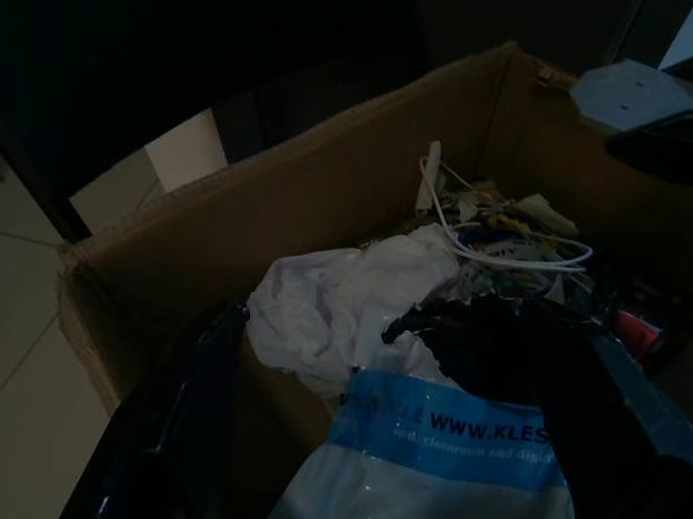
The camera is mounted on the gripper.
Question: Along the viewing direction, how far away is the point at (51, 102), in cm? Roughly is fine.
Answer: 36 cm

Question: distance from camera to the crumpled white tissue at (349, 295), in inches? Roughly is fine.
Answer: 15 in

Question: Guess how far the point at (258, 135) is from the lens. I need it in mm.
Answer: 816 mm

